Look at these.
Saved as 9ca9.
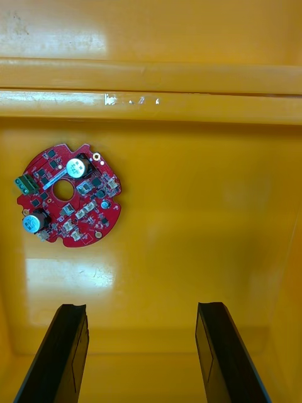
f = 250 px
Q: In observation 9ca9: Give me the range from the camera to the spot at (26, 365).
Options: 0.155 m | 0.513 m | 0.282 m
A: 0.282 m
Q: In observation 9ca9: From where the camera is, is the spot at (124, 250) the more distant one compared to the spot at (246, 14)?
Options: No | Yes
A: Yes
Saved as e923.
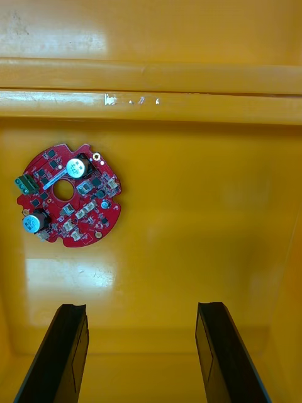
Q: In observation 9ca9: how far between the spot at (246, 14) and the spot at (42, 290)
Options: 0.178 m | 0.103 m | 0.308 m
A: 0.308 m
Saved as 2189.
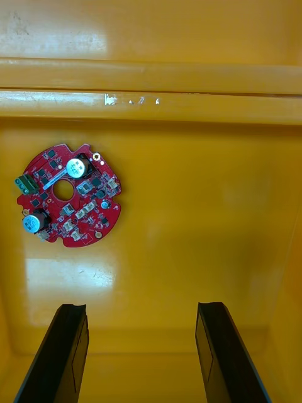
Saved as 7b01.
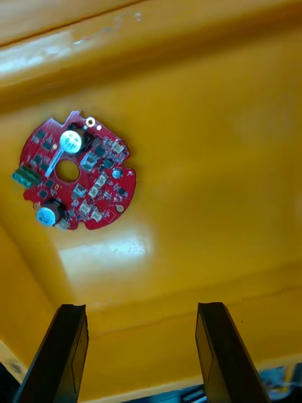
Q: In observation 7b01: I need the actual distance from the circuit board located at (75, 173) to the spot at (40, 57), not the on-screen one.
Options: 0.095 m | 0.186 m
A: 0.095 m
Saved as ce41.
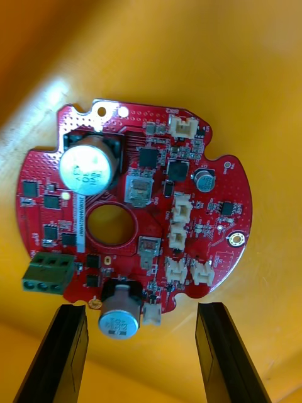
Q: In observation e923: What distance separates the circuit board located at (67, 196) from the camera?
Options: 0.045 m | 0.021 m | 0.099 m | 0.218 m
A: 0.218 m
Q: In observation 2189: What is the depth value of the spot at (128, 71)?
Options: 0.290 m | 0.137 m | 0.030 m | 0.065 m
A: 0.137 m
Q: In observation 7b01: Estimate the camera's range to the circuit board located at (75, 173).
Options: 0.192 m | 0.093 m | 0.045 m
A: 0.192 m
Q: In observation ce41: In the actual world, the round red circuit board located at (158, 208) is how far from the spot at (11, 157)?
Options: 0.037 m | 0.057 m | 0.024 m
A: 0.057 m
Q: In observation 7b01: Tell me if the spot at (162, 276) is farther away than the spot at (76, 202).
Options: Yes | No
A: Yes
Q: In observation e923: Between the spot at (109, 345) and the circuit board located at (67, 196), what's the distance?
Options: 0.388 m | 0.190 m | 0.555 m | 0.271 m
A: 0.190 m
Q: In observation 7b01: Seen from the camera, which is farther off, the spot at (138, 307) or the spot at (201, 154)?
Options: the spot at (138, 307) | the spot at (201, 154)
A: the spot at (138, 307)
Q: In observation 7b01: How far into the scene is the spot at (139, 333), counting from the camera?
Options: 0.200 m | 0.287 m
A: 0.287 m
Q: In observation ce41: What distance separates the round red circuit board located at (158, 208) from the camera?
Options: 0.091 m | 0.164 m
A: 0.091 m
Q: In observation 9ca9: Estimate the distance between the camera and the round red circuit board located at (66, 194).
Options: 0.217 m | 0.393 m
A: 0.217 m
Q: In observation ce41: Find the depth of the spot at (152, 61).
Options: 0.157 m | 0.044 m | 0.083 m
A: 0.083 m
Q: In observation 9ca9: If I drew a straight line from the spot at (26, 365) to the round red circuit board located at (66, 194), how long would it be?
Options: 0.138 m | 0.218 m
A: 0.218 m
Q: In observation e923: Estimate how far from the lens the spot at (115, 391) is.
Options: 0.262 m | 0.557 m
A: 0.262 m
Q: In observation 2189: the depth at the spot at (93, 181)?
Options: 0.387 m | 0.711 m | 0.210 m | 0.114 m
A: 0.210 m
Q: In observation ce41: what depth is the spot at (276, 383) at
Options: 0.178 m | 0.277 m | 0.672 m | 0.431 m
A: 0.178 m
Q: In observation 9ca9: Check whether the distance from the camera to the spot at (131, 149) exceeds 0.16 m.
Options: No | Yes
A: Yes
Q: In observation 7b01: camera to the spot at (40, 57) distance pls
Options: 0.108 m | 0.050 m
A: 0.108 m
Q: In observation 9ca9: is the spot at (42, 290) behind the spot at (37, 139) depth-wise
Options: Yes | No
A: Yes
